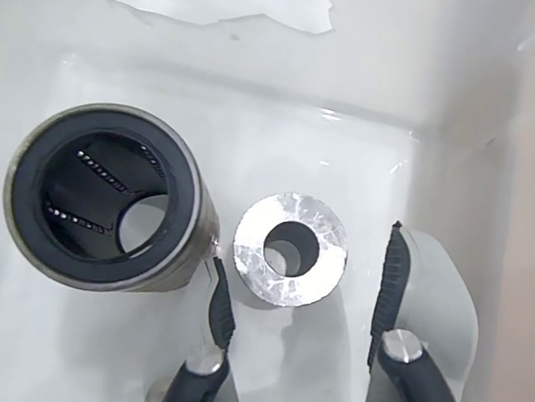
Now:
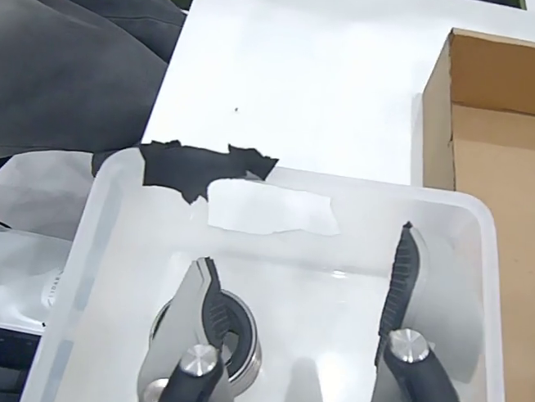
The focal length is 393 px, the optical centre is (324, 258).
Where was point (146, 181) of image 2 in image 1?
out of view
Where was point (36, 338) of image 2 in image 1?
out of view
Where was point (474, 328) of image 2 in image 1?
moved
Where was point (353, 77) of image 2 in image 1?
out of view
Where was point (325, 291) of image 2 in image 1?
[300, 137]
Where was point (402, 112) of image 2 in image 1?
out of view
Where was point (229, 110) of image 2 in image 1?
out of view
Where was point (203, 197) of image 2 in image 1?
out of view
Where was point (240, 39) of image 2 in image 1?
out of view
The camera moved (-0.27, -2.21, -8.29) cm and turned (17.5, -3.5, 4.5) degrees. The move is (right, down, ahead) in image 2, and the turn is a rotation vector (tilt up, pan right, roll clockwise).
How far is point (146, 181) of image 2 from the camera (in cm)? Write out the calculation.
Same point in image 1: out of view, so can't triangulate
Estimated depth ≈ 20.8 cm
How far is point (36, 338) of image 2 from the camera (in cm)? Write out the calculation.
Same point in image 1: out of view, so can't triangulate
Estimated depth ≈ 46.1 cm
